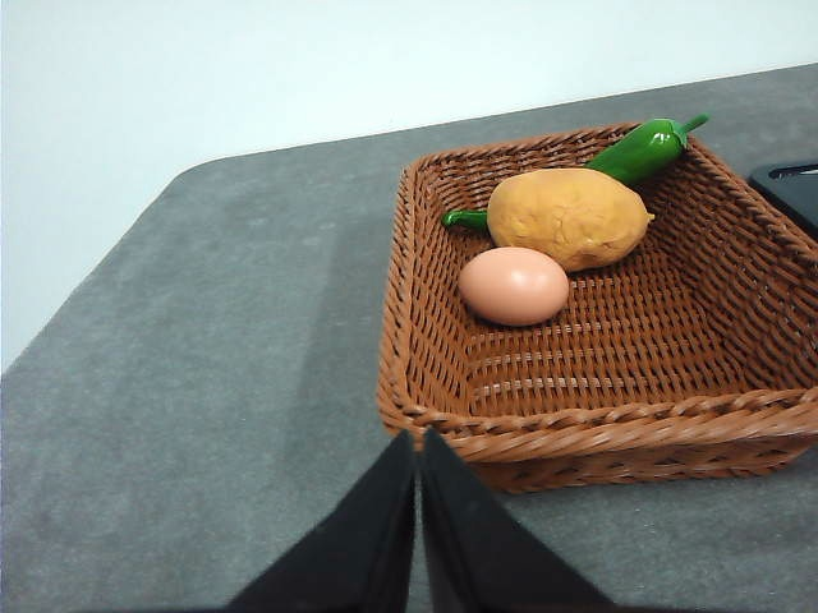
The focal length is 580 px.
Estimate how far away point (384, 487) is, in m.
0.096
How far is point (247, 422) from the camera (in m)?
0.312
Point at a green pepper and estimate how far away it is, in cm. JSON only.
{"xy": [646, 151], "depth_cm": 36.7}
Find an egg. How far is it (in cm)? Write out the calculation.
Position in the image: (514, 285)
Edge pixels: (459, 286), (569, 286)
Apparent size = 569 - 459 = 110 px
True size ≈ 5.9 cm
Depth = focal length × true size / apparent size = 580 × 5.9 / 110 = 31.1 cm
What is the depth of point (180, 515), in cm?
26.6
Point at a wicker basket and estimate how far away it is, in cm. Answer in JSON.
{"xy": [601, 447], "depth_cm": 19.2}
